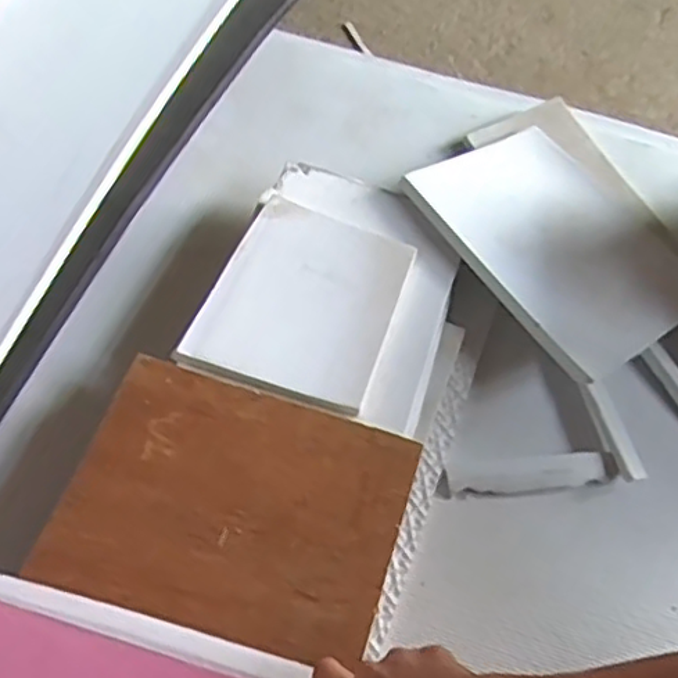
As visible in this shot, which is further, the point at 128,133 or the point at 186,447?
the point at 128,133

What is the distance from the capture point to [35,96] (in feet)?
2.369

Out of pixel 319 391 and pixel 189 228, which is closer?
pixel 319 391

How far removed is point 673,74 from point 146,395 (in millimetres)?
765

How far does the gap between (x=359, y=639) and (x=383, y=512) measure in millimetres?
84

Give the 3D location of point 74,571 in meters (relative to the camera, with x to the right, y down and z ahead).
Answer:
(-0.169, 0.148, 0.507)

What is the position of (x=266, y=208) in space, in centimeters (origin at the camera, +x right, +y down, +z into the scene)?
(-6.0, -10.9, 65.1)

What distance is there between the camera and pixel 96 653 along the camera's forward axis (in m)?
0.466

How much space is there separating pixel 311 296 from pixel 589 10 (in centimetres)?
64.4

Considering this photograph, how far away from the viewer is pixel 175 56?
794mm

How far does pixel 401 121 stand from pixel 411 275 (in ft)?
0.763

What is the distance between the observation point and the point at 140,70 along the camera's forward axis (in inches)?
30.50

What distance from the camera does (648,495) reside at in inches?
23.66

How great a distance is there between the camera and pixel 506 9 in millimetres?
1001

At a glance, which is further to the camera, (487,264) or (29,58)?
(29,58)

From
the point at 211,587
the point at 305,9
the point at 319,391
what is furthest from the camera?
the point at 305,9

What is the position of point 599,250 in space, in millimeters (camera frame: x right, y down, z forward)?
(225, -76, 664)

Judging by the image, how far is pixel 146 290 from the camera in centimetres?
70.9

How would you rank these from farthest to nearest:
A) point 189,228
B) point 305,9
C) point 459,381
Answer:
1. point 305,9
2. point 189,228
3. point 459,381

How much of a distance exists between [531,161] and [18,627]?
549 millimetres

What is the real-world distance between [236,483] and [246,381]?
7.7 cm

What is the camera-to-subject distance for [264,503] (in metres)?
0.542

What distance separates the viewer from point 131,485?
542 mm
